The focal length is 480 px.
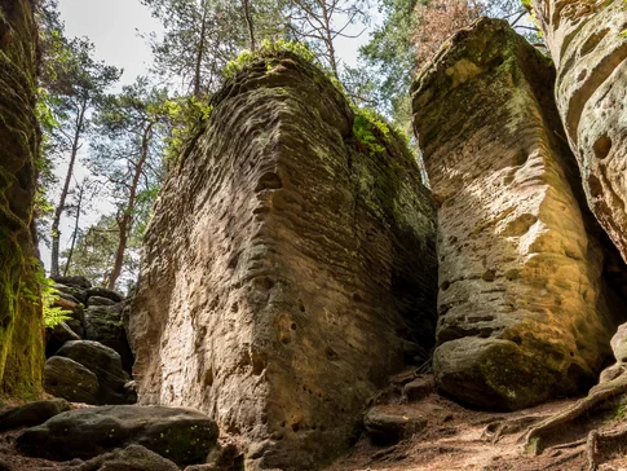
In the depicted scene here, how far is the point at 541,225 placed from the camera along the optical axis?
24.5ft

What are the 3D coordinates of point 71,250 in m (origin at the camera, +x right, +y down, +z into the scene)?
(-13.57, 0.84, 28.64)

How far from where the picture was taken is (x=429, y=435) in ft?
20.4

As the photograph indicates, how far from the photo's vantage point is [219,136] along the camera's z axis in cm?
1067

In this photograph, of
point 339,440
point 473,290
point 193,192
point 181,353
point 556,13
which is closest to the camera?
point 556,13

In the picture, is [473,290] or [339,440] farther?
[473,290]

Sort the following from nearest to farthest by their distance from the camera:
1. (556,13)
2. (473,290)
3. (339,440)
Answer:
(556,13) < (339,440) < (473,290)

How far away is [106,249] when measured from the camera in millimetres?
28368

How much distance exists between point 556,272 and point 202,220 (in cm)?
682

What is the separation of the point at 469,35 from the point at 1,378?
10289mm

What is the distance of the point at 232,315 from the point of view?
751 cm

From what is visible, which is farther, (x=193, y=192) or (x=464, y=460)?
(x=193, y=192)

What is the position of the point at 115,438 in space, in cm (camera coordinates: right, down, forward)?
(-208, 215, 532)

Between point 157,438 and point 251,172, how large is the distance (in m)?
4.59

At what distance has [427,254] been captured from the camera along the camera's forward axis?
38.1ft

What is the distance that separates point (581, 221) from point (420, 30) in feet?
35.5

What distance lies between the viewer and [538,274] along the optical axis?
23.9 feet

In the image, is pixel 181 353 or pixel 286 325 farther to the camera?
pixel 181 353

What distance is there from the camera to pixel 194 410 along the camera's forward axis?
6280mm

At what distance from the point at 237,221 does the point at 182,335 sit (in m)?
2.87

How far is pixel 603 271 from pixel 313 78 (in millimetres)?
7163

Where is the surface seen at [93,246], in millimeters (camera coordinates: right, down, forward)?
(-12384, 625, 28624)

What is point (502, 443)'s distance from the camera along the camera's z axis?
17.9 ft
